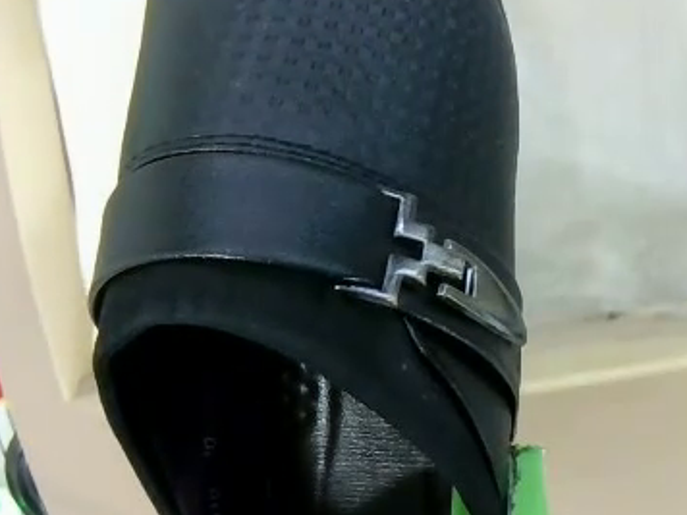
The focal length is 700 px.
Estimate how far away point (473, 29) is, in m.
0.140
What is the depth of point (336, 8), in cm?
12.4
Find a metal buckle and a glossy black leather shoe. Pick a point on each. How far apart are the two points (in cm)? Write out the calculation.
Metal buckle: pixel (469, 286), depth ≈ 12.4 cm
Glossy black leather shoe: pixel (309, 311), depth ≈ 10.5 cm
Gap in the image plane ≈ 2.5 cm
Depth gap = 12.4 − 10.5 = 1.9 cm
Straight-line distance = √(gap in the image plane² + depth gap²) = √(2.5² + 1.9²) = 3.1 cm
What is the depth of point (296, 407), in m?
0.159
